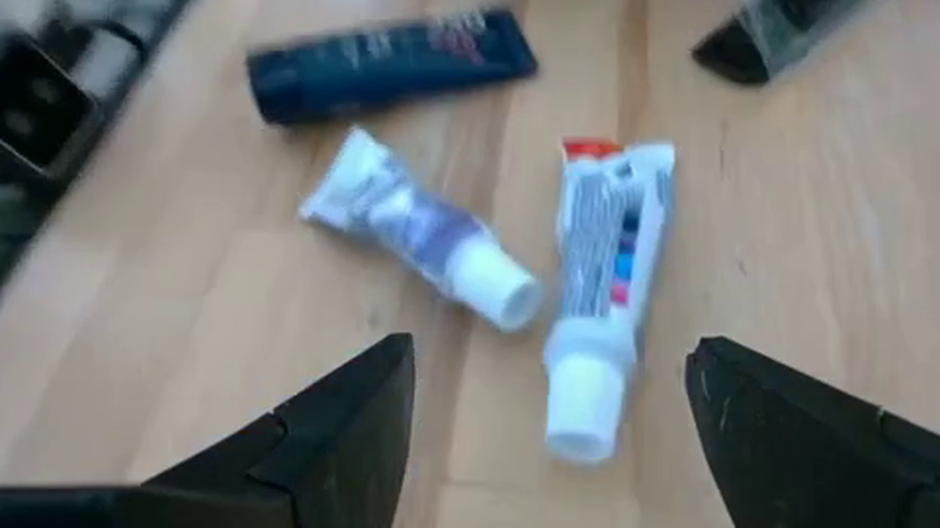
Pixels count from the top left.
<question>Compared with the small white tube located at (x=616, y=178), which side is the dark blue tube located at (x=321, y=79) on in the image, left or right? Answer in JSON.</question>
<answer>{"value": "left"}</answer>
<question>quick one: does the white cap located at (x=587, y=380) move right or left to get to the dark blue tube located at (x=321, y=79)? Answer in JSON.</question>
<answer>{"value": "left"}</answer>
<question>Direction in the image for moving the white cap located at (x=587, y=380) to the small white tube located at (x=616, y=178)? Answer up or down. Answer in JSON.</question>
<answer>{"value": "up"}</answer>
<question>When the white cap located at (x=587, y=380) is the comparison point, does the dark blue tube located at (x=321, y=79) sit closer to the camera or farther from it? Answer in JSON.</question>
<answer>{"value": "farther"}</answer>
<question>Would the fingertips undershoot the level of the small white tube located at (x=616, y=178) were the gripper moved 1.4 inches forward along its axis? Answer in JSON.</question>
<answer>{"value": true}</answer>
